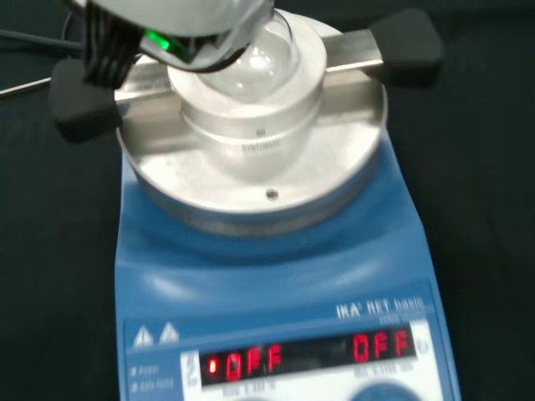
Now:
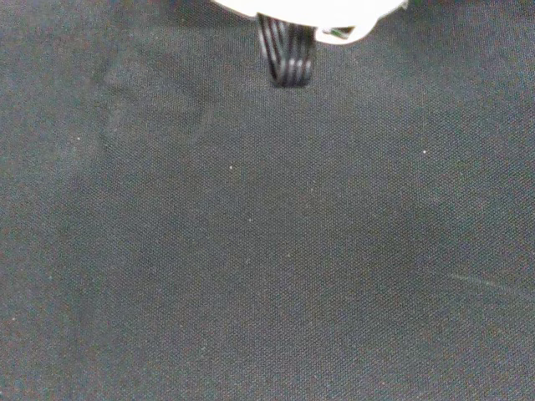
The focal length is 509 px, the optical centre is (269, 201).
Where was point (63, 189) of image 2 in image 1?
out of view
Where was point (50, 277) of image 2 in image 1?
out of view
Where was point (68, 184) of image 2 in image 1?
out of view
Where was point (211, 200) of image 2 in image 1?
out of view
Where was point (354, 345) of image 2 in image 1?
out of view
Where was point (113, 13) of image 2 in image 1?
out of view
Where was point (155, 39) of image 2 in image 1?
out of view
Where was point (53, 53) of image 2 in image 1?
out of view
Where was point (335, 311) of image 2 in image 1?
out of view
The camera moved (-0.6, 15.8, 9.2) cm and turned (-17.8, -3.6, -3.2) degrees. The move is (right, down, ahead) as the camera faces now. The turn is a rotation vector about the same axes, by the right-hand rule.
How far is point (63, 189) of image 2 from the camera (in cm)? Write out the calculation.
Match in image 1: out of view, so can't triangulate
Depth by eye ≈ 17.7 cm
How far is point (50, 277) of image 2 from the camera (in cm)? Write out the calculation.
Match in image 1: out of view, so can't triangulate
Depth by eye ≈ 16.9 cm
